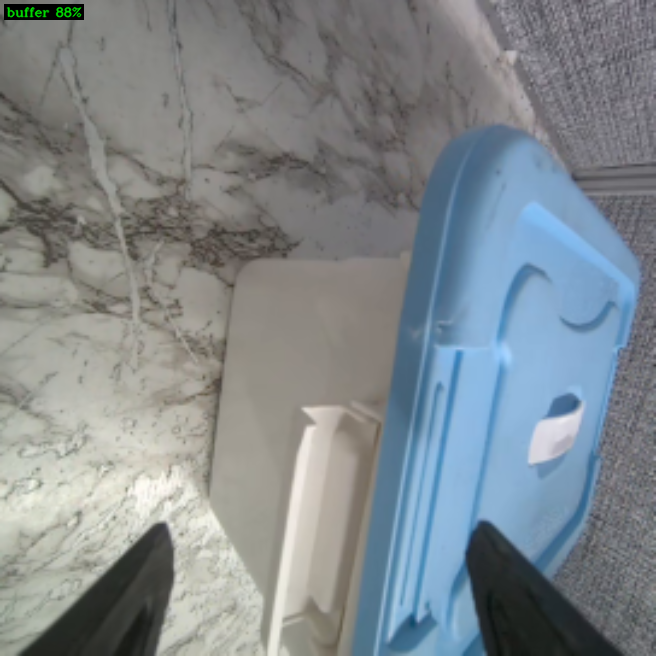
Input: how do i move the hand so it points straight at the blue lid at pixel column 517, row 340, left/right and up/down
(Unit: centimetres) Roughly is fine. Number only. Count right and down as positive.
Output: (8, -2)
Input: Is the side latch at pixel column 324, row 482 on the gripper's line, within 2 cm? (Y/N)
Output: N
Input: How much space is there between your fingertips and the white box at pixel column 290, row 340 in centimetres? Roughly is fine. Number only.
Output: 12
